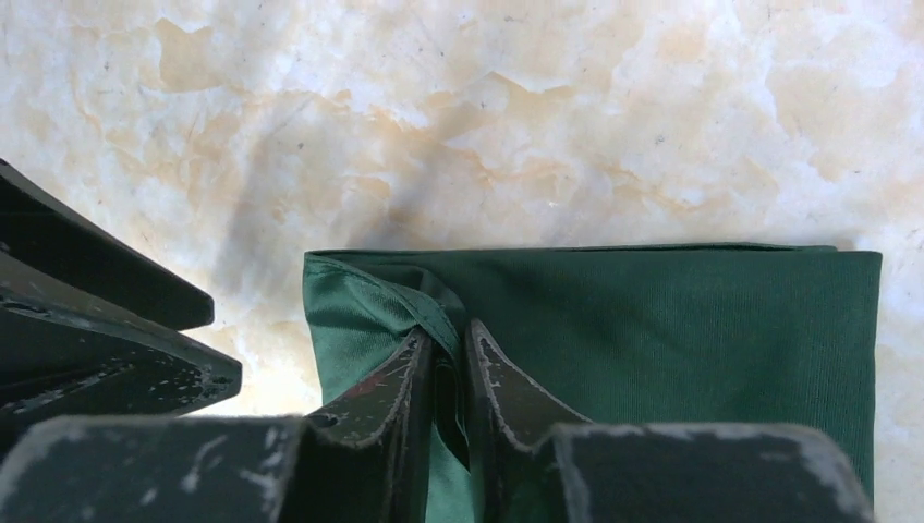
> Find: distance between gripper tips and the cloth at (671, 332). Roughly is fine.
3 inches
